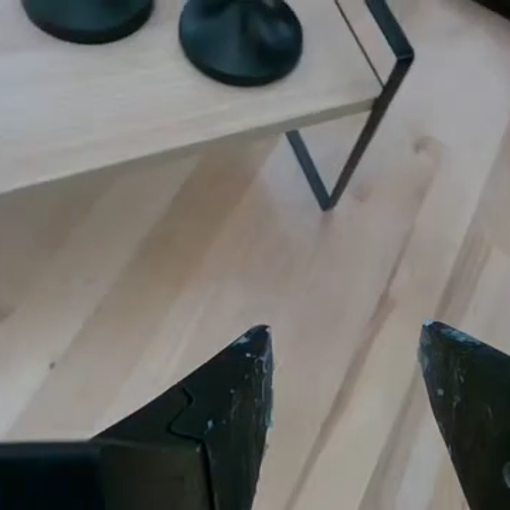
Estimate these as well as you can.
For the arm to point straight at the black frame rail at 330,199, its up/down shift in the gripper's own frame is 26 mm down.
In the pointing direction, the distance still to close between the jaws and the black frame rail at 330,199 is 277 mm.
